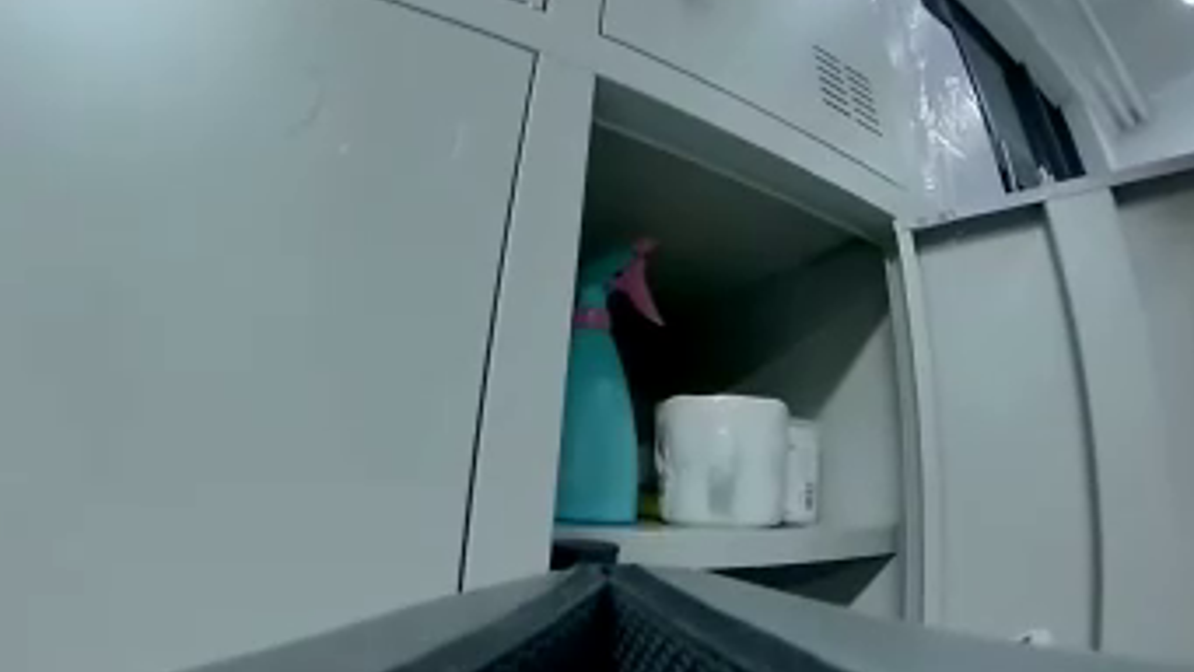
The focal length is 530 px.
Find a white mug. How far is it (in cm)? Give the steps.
Pixel: (723, 449)
Opposite edges: (656, 462), (782, 462)
Span in pixels = 782 - 656 = 126 px
Real span ≈ 8.7 cm
Depth = focal length · real span / span in pixels = 530 · 8.7 / 126 = 36.6 cm
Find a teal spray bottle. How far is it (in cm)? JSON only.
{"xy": [600, 418], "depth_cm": 34.0}
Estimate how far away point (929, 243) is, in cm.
33.7
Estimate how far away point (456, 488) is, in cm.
16.8
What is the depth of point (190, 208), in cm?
15.1
